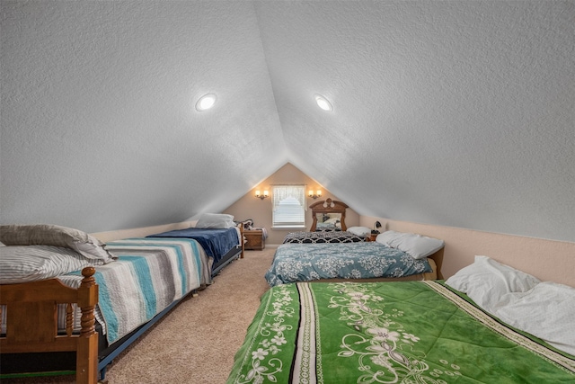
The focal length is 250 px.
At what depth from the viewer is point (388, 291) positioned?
174cm

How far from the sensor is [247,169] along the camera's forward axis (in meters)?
4.75

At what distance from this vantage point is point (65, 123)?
1.49 metres

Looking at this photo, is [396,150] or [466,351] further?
[396,150]

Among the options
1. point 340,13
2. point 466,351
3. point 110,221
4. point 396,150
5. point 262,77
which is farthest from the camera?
point 110,221

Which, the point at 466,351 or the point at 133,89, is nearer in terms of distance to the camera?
the point at 466,351

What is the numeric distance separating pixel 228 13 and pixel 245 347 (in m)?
1.80

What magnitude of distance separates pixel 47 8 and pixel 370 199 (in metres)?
3.87

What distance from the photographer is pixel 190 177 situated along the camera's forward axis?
11.2ft

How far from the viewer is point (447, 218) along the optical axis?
2447mm

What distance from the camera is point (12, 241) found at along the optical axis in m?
1.64

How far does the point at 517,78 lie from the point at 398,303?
1.27m

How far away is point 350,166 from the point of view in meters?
3.28

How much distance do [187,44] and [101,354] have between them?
1939mm

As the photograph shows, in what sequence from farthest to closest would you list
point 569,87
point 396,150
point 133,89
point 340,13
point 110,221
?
point 110,221 → point 396,150 → point 133,89 → point 340,13 → point 569,87

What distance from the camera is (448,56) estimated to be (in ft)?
3.52

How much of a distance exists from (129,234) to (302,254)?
2479mm

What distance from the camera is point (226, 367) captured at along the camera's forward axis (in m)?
1.70

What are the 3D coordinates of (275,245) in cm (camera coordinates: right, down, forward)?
(-31, 138, 643)

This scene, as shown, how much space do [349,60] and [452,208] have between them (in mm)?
1593

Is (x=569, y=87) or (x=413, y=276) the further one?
(x=413, y=276)

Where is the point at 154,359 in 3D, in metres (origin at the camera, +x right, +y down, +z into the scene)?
(-0.96, 1.20, 1.80)

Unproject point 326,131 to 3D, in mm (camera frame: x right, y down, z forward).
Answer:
(439, -676, 2818)
